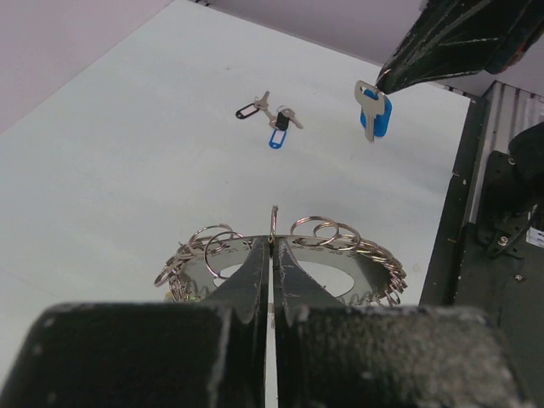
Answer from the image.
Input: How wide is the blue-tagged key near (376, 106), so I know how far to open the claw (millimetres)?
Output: 19 mm.
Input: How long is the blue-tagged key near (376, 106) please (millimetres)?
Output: 33 mm.
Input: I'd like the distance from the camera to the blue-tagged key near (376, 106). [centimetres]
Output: 20.9 cm.
